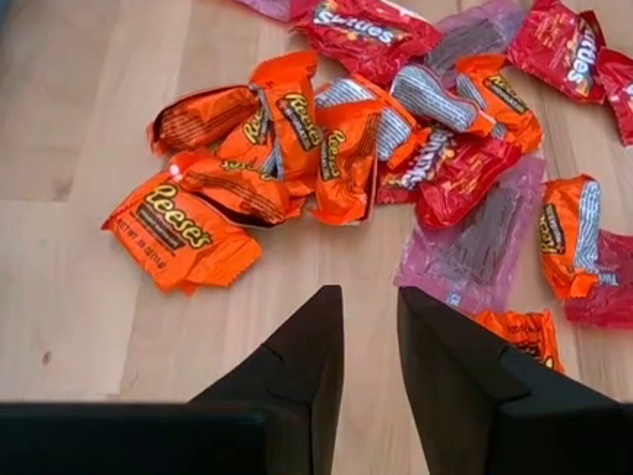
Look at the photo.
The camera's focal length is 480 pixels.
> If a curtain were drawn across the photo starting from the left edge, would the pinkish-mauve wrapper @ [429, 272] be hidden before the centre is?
No.
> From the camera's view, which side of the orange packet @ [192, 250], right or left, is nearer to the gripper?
Right.
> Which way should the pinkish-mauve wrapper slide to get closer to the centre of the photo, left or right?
Left.
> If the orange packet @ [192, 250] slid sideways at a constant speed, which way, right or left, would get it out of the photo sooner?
Left.
